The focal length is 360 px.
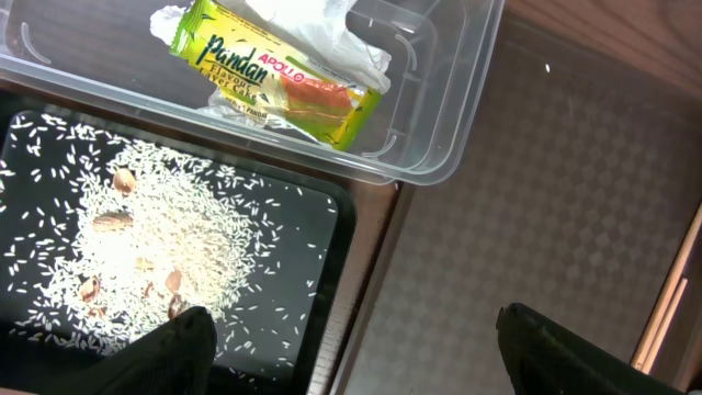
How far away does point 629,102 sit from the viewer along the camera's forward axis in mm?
317

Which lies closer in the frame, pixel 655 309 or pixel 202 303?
pixel 202 303

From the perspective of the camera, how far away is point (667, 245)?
12.92 inches

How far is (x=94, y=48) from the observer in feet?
0.859

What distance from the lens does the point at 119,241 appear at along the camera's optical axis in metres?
0.270

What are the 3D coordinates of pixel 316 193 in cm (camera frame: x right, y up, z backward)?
(-3.0, 0.4, -28.7)

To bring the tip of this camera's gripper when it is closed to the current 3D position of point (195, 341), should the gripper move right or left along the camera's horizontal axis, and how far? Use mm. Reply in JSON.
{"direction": "left", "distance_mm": 41}

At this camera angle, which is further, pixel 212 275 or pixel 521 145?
pixel 521 145

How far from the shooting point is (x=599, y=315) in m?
0.323

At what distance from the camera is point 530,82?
30.5 cm

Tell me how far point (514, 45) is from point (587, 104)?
85 millimetres

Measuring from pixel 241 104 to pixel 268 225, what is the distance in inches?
3.75

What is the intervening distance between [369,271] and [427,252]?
2.04 inches

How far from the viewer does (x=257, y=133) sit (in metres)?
0.238

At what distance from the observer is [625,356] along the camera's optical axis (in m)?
0.328

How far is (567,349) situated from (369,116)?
0.217 meters

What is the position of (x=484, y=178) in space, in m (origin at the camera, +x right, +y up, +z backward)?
(0.111, 0.017, -0.304)

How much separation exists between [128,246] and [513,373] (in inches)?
11.02

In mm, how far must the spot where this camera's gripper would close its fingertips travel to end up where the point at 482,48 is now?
167

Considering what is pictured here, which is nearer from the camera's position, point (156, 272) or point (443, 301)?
point (156, 272)

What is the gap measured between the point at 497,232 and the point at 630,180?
0.136 metres

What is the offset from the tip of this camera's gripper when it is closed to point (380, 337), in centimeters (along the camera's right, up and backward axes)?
(2.3, -8.3, -20.4)

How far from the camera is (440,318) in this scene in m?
0.305

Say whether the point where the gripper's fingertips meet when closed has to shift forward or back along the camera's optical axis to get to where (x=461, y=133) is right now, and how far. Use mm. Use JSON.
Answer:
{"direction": "forward", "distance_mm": 96}

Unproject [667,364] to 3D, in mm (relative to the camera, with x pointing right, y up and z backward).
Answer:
(295, -157, -332)
